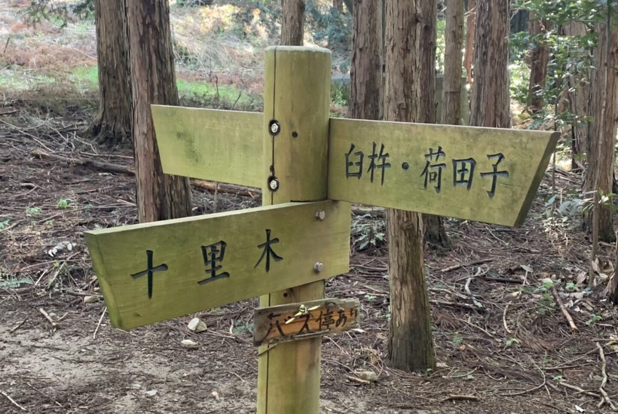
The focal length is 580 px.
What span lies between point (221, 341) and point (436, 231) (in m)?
3.19

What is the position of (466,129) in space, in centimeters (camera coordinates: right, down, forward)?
(44, -22, 162)

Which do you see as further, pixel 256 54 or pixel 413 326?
pixel 256 54

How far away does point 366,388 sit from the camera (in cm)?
403

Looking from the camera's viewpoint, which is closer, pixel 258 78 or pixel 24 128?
pixel 24 128

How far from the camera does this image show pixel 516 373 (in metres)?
4.29

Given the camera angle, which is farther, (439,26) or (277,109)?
(439,26)

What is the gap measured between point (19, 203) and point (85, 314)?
8.84ft

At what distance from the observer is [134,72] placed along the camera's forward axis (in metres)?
5.07

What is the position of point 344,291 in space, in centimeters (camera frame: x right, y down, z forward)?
(33, 80, 554)

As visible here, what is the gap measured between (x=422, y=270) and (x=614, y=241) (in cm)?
433

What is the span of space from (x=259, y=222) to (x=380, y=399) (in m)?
2.57

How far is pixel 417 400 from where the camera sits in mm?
3900

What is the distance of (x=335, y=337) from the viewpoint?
475 cm

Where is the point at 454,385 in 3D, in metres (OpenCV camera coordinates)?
(1.03, 1.26, 4.12)

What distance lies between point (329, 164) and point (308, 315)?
521mm

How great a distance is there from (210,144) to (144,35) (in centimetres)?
322

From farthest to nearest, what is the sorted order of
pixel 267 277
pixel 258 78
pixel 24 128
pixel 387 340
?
pixel 258 78 > pixel 24 128 > pixel 387 340 > pixel 267 277

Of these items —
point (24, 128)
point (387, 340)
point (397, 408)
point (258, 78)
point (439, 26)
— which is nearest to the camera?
point (397, 408)

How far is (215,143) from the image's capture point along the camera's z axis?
2.21 meters

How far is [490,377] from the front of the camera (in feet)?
14.0

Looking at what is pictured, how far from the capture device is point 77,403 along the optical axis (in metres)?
3.64

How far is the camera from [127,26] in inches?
200
